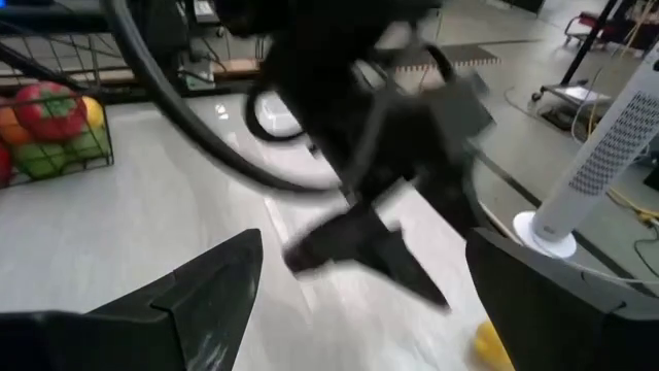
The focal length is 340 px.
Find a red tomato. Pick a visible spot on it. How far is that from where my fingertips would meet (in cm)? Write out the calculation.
Where the fingertips would meet: pixel (367, 243), depth: about 10.9 cm
Red tomato: pixel (54, 117), depth: about 41.7 cm
Ahead = object depth - fingertip depth = 41.7 - 10.9 = 30.8 cm
Right of the fingertips: about -36.5 cm
Down from the fingertips: about -10.5 cm
Straight-line distance = sqrt(ahead^2 + right^2 + down^2) = sqrt(30.8^2 + (-36.5)^2 + (-10.5)^2) = 48.9 cm
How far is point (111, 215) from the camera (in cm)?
42.0
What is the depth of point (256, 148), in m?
0.558
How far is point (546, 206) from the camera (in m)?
1.592
